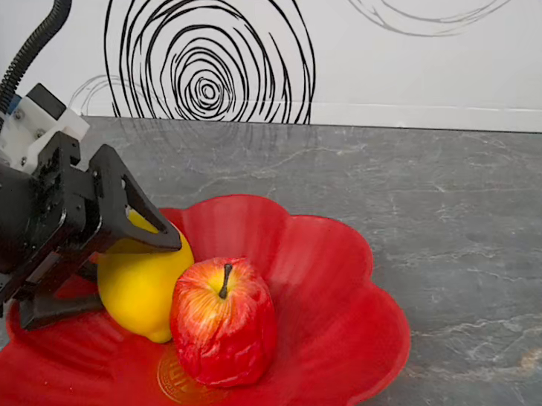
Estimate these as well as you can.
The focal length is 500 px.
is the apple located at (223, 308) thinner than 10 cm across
Yes.
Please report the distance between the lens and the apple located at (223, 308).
28.4 cm.
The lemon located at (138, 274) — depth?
33.3 cm.
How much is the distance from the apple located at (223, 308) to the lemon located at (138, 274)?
7.6 cm.
